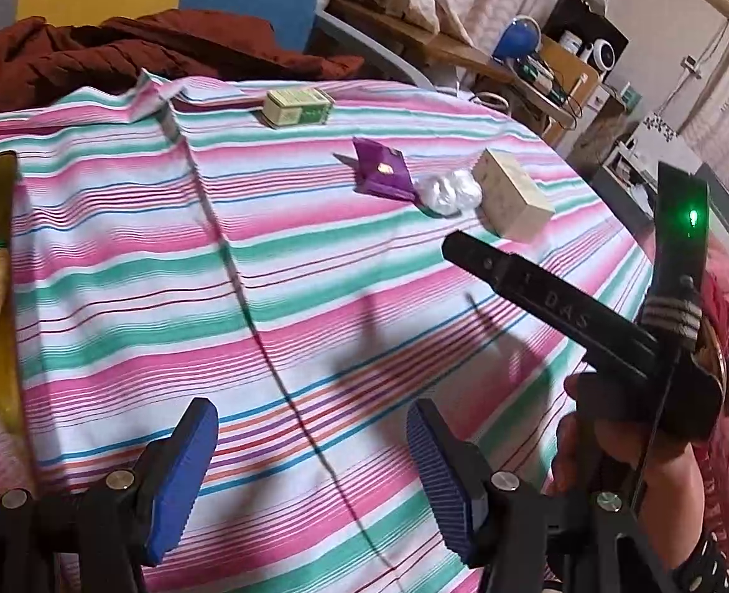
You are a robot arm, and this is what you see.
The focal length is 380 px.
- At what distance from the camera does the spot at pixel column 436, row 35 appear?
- Roughly 107.6 centimetres
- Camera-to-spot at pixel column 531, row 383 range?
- Roughly 26.5 centimetres
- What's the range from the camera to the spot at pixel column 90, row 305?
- Roughly 16.8 centimetres
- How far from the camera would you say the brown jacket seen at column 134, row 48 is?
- Roughly 35.2 centimetres
